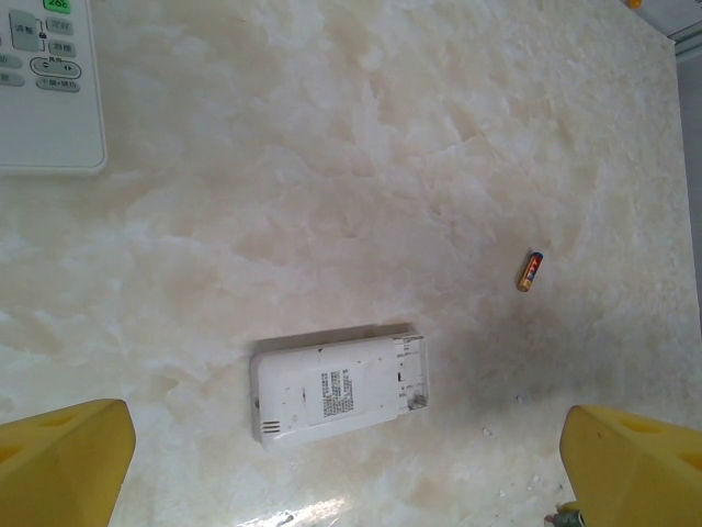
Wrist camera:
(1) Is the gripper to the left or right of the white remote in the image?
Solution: right
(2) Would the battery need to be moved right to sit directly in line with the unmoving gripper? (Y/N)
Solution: N
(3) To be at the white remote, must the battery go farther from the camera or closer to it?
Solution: closer
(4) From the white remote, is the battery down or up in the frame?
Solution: down
